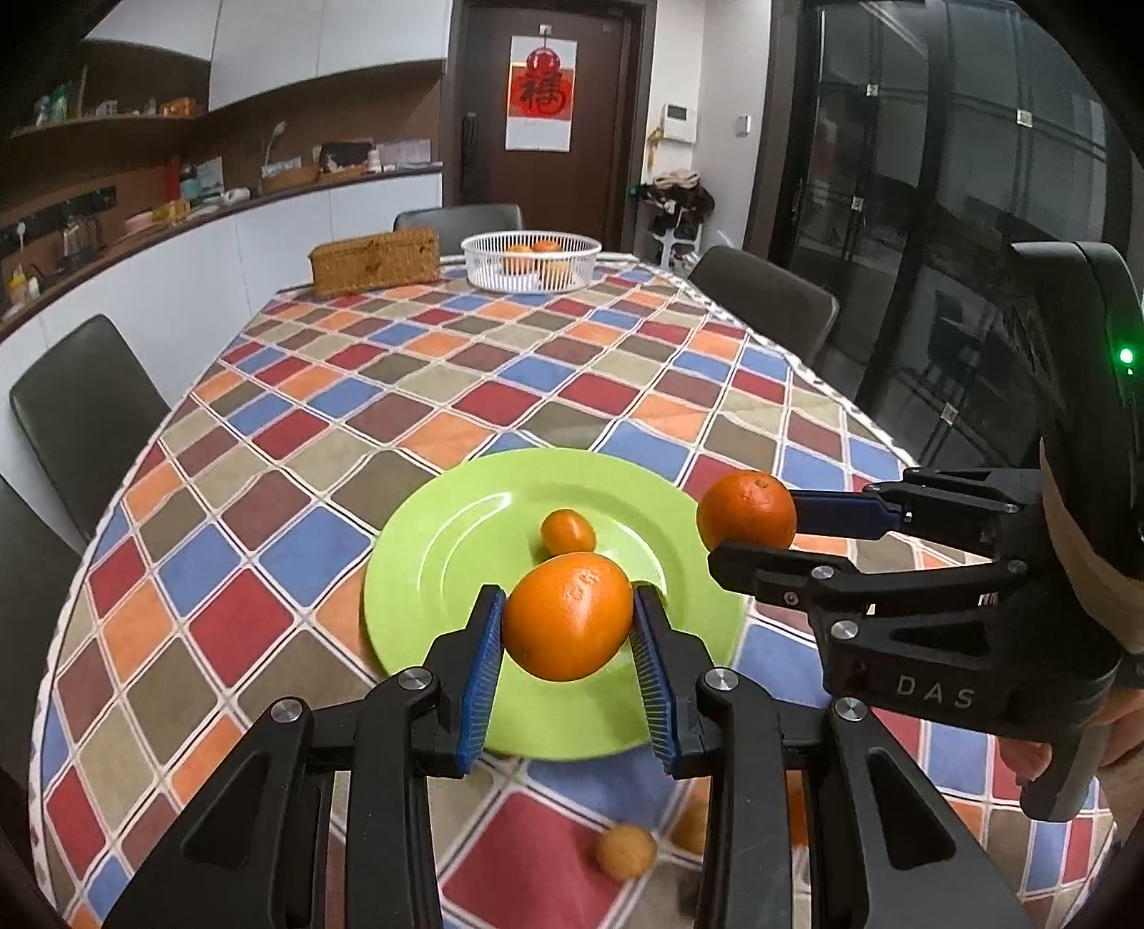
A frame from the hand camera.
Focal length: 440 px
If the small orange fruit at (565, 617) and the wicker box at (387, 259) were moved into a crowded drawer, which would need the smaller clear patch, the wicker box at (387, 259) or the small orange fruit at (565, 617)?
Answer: The small orange fruit.
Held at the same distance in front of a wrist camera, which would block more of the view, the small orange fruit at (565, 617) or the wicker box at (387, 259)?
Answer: The wicker box.
